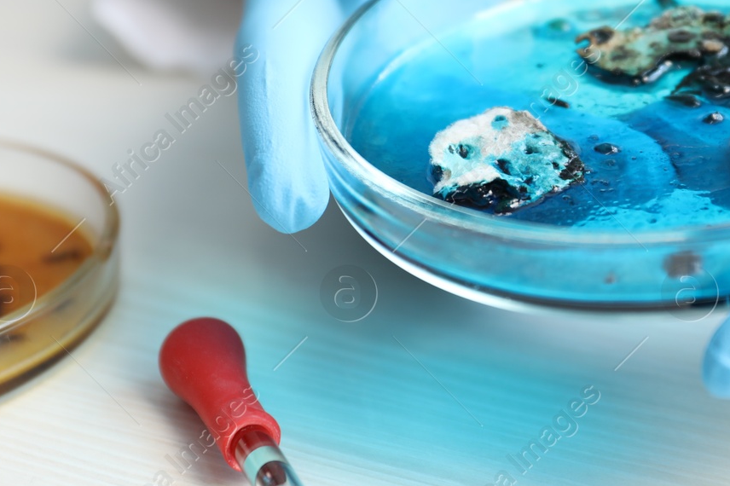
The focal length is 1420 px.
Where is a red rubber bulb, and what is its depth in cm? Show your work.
Position in the image: (214, 380)
Opposite edges: (182, 323), (240, 468)
Size in the image = √((240 - 182)² + (468 - 323)²) = 156 px
True size ≈ 2.5 cm
Depth = focal length · true size / size in the image = 1420 · 2.5 / 156 = 22.8 cm
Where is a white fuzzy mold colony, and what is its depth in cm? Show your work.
Position in the image: (501, 161)
Opposite edges: (430, 161), (580, 161)
Size in the image = 580 - 430 = 150 px
True size ≈ 2.3 cm
Depth = focal length · true size / size in the image = 1420 · 2.3 / 150 = 21.8 cm
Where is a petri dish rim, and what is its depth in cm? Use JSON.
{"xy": [617, 237], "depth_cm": 18.5}
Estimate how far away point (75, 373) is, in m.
0.242
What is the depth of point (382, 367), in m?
0.239
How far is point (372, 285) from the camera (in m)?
0.257
